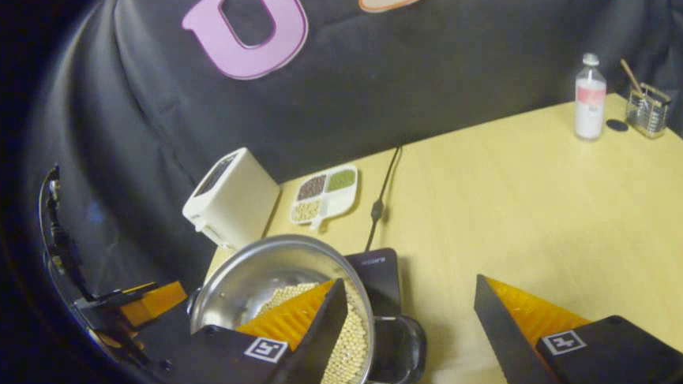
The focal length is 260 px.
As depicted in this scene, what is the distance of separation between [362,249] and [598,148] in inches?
17.91

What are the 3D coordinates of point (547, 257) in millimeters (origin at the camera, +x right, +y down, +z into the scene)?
(231, 93, 212)

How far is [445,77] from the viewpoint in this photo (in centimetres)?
39.9

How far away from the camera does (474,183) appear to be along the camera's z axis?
36.2 centimetres

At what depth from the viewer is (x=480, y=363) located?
172 mm

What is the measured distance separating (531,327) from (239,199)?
53.1 centimetres

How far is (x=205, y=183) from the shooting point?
53.2 centimetres

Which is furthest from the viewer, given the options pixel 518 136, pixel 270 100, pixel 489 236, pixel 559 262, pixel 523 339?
pixel 270 100

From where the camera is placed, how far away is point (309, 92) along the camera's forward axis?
0.466m

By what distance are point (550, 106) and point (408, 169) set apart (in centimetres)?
38.3

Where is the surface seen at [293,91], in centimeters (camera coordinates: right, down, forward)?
(-10.7, -22.4, 46.6)

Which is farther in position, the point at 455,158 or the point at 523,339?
the point at 455,158

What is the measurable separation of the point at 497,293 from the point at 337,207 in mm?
381

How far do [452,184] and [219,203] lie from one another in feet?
1.405

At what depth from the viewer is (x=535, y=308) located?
7.7 centimetres

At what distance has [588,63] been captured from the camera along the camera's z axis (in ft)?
0.655

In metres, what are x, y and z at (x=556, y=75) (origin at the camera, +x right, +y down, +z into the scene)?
(0.427, -0.282, 0.327)

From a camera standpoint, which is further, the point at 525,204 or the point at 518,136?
the point at 518,136

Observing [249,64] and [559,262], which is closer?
[559,262]

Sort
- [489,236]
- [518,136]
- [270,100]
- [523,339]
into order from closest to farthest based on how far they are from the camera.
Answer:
[523,339] < [489,236] < [518,136] < [270,100]

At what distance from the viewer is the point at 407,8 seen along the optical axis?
1.007ft

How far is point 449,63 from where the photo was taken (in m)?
0.374

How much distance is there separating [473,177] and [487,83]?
0.746 feet
